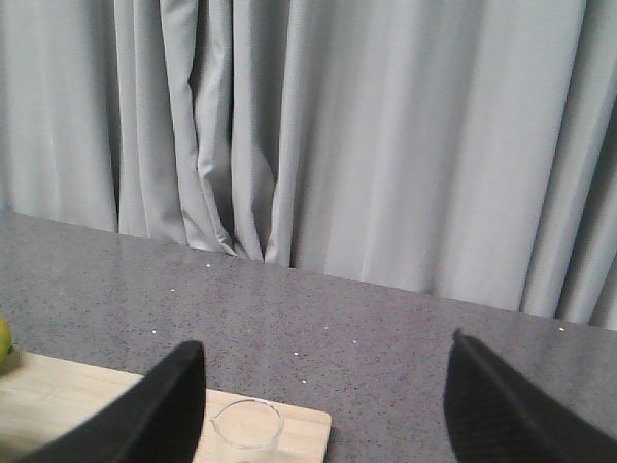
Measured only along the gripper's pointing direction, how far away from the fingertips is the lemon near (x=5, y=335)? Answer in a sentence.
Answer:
Measured along the approach axis, the fingertips are short of the lemon near (x=5, y=335) by 29.8 centimeters.
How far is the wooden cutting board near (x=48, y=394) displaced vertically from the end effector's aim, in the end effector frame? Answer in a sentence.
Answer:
For the arm to point straight at the wooden cutting board near (x=48, y=394), its up/down shift in the gripper's own frame is 21.2 centimeters down.
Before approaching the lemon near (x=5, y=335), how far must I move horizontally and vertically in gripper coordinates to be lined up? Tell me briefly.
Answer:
It's 28.8 centimeters to the left and 17.1 centimeters down.
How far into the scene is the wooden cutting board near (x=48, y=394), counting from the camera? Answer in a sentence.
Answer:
Measured from the camera, the wooden cutting board near (x=48, y=394) is 44.1 centimeters away.
